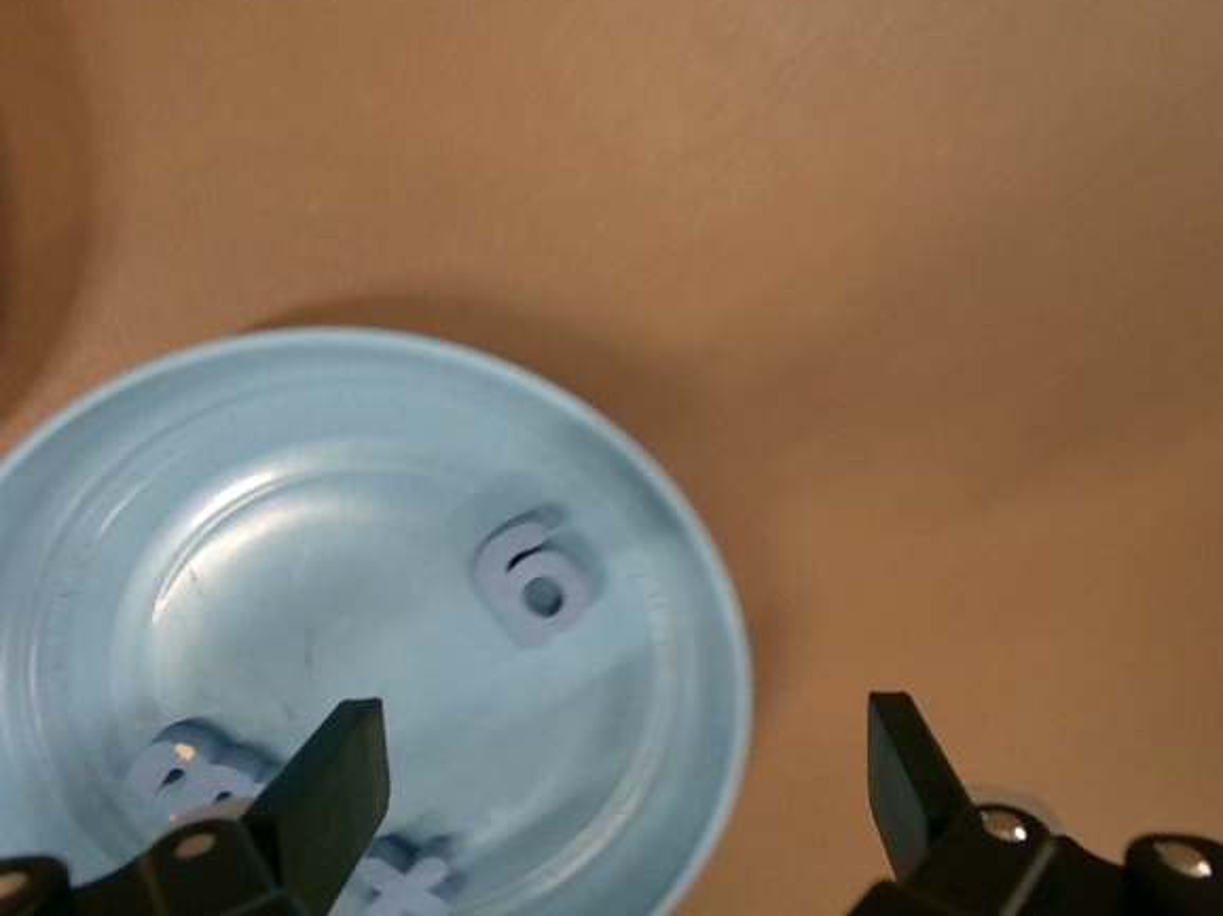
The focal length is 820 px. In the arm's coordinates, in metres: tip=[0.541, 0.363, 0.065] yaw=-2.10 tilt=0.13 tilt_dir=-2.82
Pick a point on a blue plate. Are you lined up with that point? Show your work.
Blue plate: pixel (709, 618)
Where the gripper would land: (618, 586)
Error right in the picture ≈ 0.023 m
Error up in the picture ≈ -0.004 m
Picture right, in the arm's axes = (cos(yaw), sin(yaw)) = (cos(-2.10), sin(-2.10)) = (-0.505, -0.863)
Picture up, in the arm's axes = (-sin(yaw), cos(yaw)) = (0.863, -0.505)
Move = error right × picture right + error up × picture up = 0.023 × (-0.505, -0.863) + (-0.004) × (0.863, -0.505) = (-0.015, -0.018) m
New position = tip + move = (0.541, 0.363) + (-0.015, -0.018) = (0.526, 0.345) m
Length of the move = √((-0.015)² + (-0.018)²) = 0.023 m
Lined up (within 0.02 m)? 0.023 ≥ 0.02, so no
